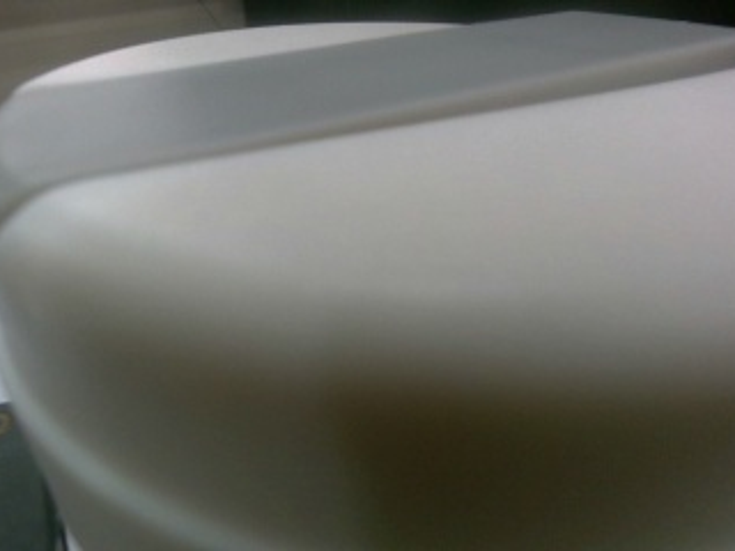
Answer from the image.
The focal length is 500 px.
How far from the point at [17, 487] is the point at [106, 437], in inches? around 0.5 inches
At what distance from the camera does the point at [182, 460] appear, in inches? around 2.0 inches
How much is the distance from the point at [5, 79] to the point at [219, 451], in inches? around 54.7 inches
